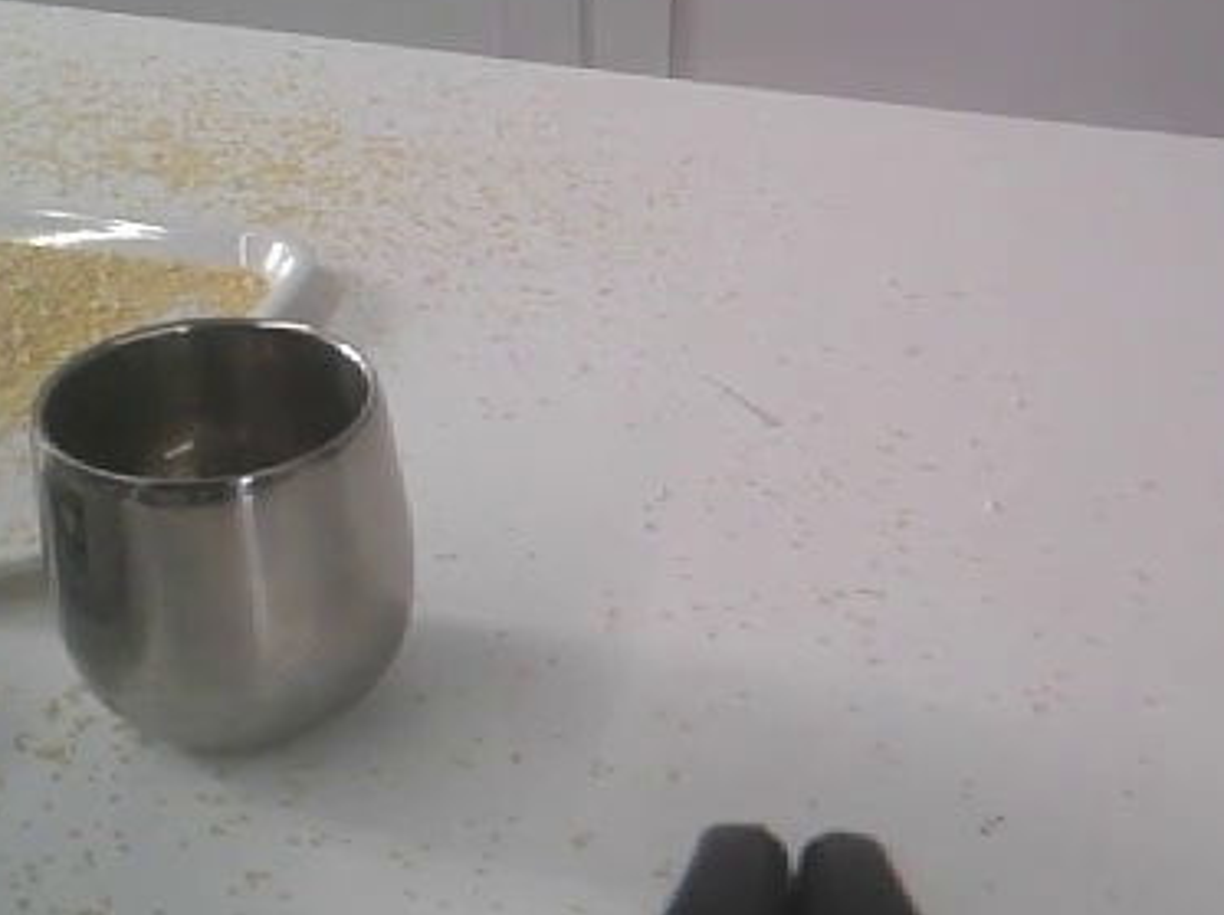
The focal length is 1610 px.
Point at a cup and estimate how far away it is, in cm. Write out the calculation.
Location: (224, 516)
Edge pixels: (190, 318), (262, 745)
Size in the image = √((262 − 190)² + (745 − 318)²) = 433 px
Actual size ≈ 9.7 cm
Distance = focal length × actual size ÷ size in the image = 1610 × 9.7 ÷ 433 = 36.1 cm
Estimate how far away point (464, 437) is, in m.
0.480
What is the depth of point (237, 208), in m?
0.593
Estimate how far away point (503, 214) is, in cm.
60.4
